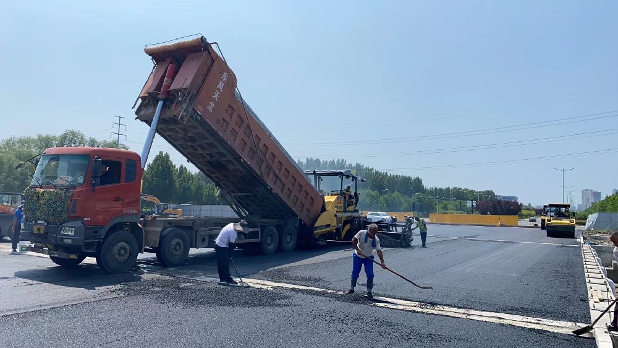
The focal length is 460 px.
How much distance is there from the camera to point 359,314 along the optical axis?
22.3 feet

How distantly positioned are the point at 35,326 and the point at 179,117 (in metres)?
5.52

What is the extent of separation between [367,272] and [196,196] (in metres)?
47.2

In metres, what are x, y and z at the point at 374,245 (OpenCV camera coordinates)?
(1.18, 1.29, 8.37)

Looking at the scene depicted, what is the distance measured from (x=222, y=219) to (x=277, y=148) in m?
2.50

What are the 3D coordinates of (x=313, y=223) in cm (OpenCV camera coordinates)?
(14, 171, 1588)

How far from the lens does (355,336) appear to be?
572cm

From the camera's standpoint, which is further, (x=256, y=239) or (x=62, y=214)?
(x=256, y=239)

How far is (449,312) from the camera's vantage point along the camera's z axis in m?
7.12

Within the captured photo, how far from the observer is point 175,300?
7422 millimetres

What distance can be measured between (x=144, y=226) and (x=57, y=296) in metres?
3.53

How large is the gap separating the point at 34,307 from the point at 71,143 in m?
46.4

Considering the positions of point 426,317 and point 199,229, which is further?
point 199,229

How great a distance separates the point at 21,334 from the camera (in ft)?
17.6

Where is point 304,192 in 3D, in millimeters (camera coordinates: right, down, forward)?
(-149, 606, 14891)

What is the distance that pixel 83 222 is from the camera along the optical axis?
9.13 meters

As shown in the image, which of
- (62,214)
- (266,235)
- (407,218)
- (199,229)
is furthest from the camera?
(407,218)

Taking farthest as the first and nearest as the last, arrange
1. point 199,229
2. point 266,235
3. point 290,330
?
point 266,235 > point 199,229 > point 290,330

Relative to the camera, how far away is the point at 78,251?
9.39 meters

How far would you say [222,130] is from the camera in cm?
1116

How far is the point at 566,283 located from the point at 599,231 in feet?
85.9

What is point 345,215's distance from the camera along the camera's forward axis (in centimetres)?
1725
